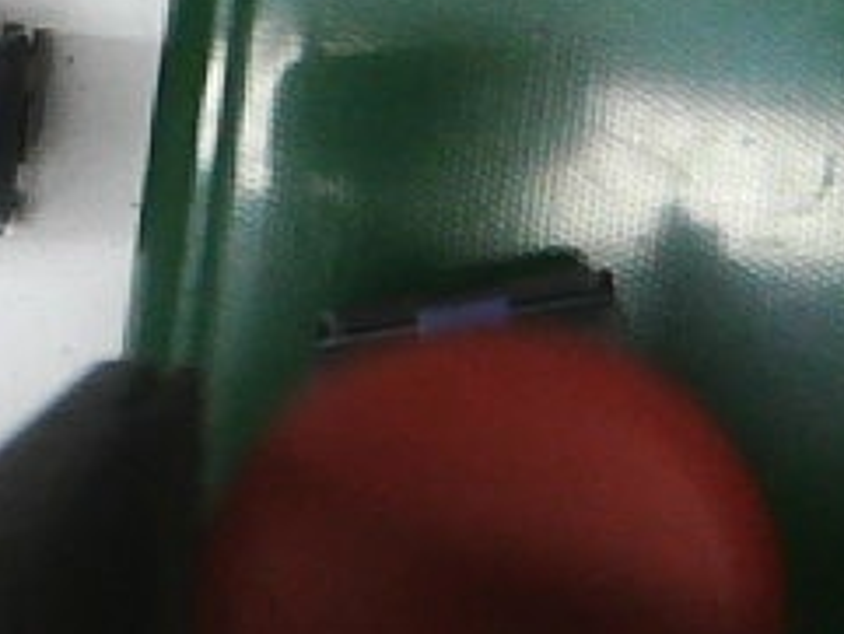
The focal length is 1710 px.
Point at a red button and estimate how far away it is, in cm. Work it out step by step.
Position in the image: (492, 593)
Endpoints: (204, 612), (782, 612)
Span in the image = 782 - 204 = 578 px
Physical span ≈ 4.2 cm
Depth = focal length · physical span / span in the image = 1710 · 4.2 / 578 = 12.4 cm
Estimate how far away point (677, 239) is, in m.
0.189
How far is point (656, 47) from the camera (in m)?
0.189
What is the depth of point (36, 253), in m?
0.254
